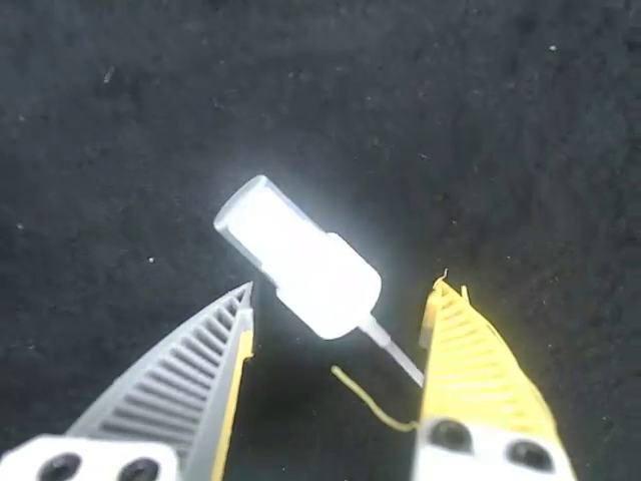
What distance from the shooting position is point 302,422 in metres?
0.151

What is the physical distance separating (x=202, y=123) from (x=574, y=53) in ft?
0.351

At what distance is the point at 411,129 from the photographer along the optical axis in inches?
5.08

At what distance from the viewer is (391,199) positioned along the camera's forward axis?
0.134 m

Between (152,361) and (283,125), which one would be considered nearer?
(152,361)

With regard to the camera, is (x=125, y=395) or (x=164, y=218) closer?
(x=125, y=395)

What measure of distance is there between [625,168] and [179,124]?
13.5cm

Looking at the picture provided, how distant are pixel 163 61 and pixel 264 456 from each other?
12.5 cm

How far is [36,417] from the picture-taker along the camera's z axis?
0.447 ft

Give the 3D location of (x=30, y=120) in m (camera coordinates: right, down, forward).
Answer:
(-0.069, -0.028, 0.114)

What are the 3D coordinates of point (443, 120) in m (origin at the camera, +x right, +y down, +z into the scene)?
(0.038, -0.032, 0.130)

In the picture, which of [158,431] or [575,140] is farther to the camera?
[575,140]

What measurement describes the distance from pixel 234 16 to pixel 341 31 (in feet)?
0.090

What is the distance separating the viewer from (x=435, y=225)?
5.45 inches

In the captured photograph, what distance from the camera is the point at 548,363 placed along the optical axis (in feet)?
0.520

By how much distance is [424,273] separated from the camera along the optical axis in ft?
0.467

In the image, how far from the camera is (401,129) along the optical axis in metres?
0.129

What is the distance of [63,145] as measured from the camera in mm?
117

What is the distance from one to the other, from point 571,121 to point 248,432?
0.455ft

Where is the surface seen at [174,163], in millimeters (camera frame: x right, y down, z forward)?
(-36, -19, 122)

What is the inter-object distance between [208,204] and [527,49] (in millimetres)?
99
